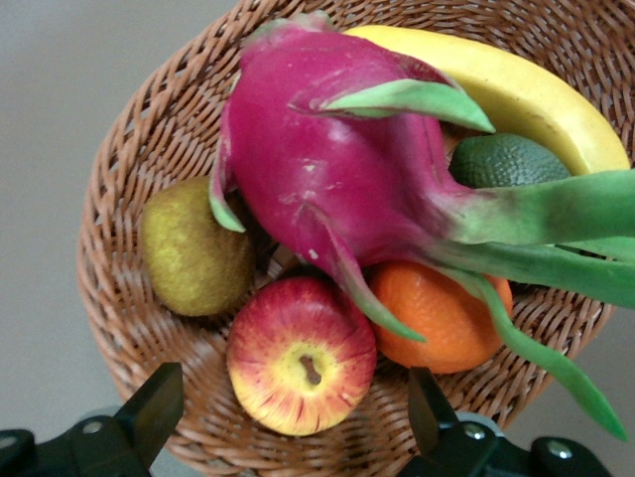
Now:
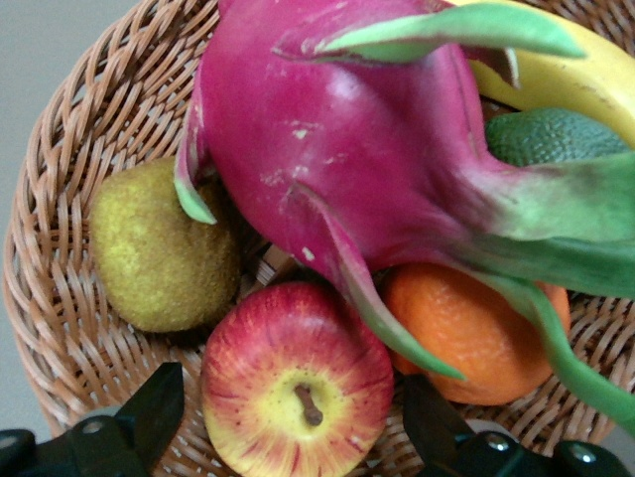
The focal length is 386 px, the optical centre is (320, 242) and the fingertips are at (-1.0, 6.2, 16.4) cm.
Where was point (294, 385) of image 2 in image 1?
[299, 355]
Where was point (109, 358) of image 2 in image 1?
[156, 336]
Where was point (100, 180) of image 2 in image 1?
[145, 195]
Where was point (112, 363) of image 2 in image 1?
[158, 340]
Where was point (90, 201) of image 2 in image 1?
[137, 212]
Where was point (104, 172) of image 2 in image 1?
[148, 189]
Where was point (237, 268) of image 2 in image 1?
[253, 265]
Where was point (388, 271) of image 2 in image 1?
[373, 267]
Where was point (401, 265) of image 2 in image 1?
[383, 262]
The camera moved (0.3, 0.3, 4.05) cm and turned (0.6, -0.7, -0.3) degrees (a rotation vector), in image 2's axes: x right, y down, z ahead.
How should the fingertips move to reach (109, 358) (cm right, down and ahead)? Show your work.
In image 1: (156, 336)
Lens distortion: small
Without the rotation = (156, 336) rotated by (-0.6, 0.7, 0.3) degrees = (161, 339)
Shift in x = 161 - 109 = 52 px
Pixels from centre = 161 - 320 = -159 px
Depth = (focal length * move right - pixels from centre * move ahead) / shift = (386 * 0.3 - (-159) * 4.05) / 52 = (115.8 - (-643.95)) / 52 = 759.75 / 52 = 14.6 cm
Right of the camera = (x - centre x) * depth / focal length = (109 - 320) * 14.6 / 386 = -8.0 cm
Down from the camera = (y - centre y) * depth / focal length = (358 - 242) * 14.6 / 386 = 4.4 cm
From the fingertips = (right, down, depth) - fingertips = (-8.0, 4.4, 14.6) - (-1.0, 6.2, 16.4) = (-7.0, -1.8, -1.8) cm
Is that point where the fingertips would close? no
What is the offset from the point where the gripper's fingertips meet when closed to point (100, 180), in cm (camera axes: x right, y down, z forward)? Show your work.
In image 1: (145, 195)
Lens distortion: small
Without the rotation = (145, 195) rotated by (-0.6, 0.7, 0.3) degrees = (151, 198)
Shift in x = 151 - 100 = 51 px
Pixels from centre = 151 - 320 = -169 px
Depth = (focal length * move right - pixels from centre * move ahead) / shift = (386 * 0.3 - (-169) * 4.05) / 51 = (115.8 - (-684.45)) / 51 = 800.25 / 51 = 15.7 cm
Right of the camera = (x - centre x) * depth / focal length = (100 - 320) * 15.7 / 386 = -8.9 cm
Down from the camera = (y - centre y) * depth / focal length = (180 - 242) * 15.7 / 386 = -2.5 cm
From the fingertips = (right, down, depth) - fingertips = (-8.9, -2.5, 15.7) - (-1.0, 6.2, 16.4) = (-7.9, -8.7, -0.7) cm
Is that point where the fingertips would close? no
